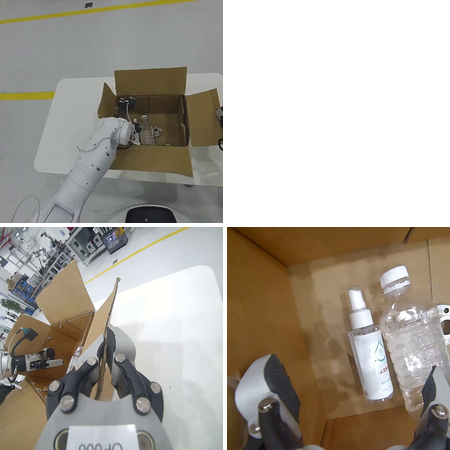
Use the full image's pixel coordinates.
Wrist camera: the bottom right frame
[request] So how long's the white spray bottle at (370, 350)? Reply in plain English.
[reply] I'd guess 135 mm.
[request] How wide is the white spray bottle at (370, 350) where the fingers would close on it? Reply in plain English.
[reply] I'd say 37 mm.
